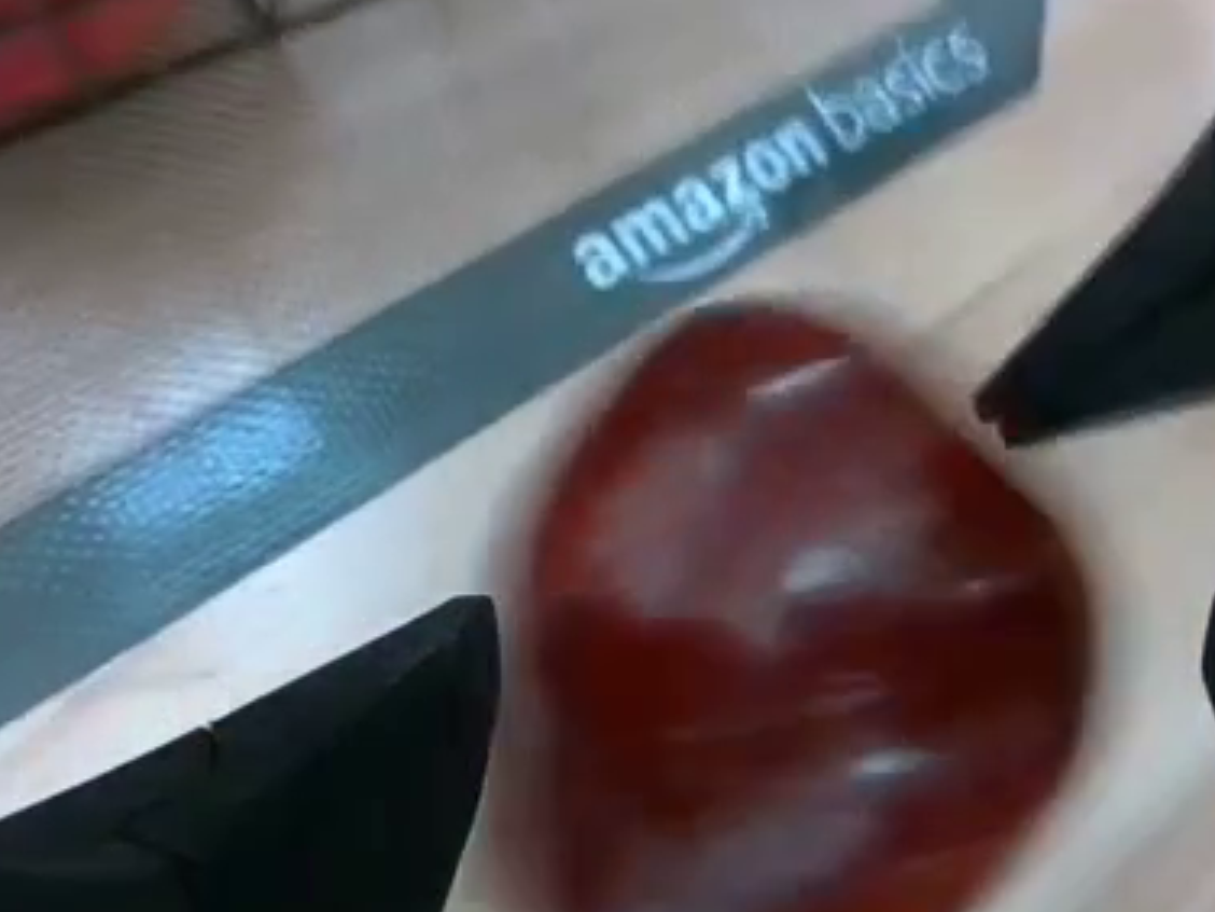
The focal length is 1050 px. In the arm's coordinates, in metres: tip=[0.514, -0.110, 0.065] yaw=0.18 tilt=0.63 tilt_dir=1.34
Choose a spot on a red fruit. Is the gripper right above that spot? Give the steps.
Red fruit: pixel (806, 625)
Going straight down, the gripper lands at: (791, 649)
Gap right in the picture ≈ 0.003 m
Gap up in the picture ≈ 0.003 m
Picture right, in the arm's axes = (cos(yaw), sin(yaw)) = (cos(0.18), sin(0.18)) = (0.984, 0.179)
Picture up, in the arm's axes = (-sin(yaw), cos(yaw)) = (-0.179, 0.984)
Move = gap right · picture right + gap up · picture up = 0.003 · (0.984, 0.179) + 0.003 · (-0.179, 0.984) = (0.002, 0.003) m
Target = tip + move = (0.514, -0.110) + (0.002, 0.003) = (0.516, -0.107) m
Length of the move = √(0.002² + 0.003²) = 0.004 m
Lined up (within 0.02 m)? 0.004 < 0.02, so yes
